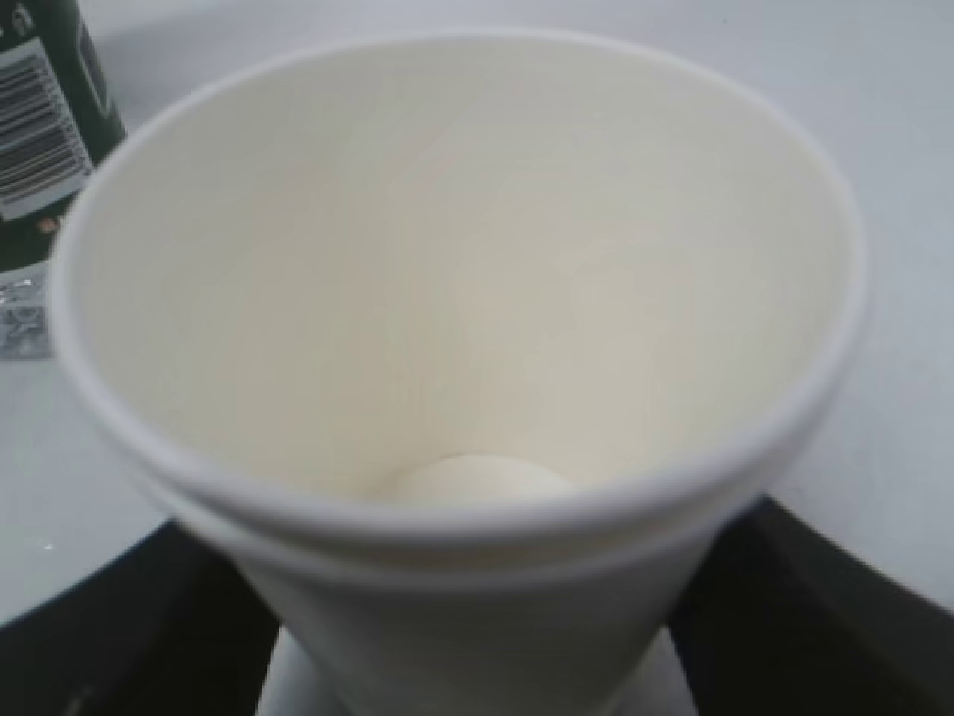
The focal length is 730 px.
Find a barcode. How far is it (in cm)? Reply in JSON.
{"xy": [45, 157], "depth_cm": 15.6}
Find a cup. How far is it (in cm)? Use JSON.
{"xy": [558, 149], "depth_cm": 10.2}
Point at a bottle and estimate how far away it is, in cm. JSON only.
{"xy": [61, 126], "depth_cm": 15.7}
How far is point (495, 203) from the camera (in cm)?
11.0
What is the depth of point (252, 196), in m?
0.094
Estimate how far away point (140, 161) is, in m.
0.078
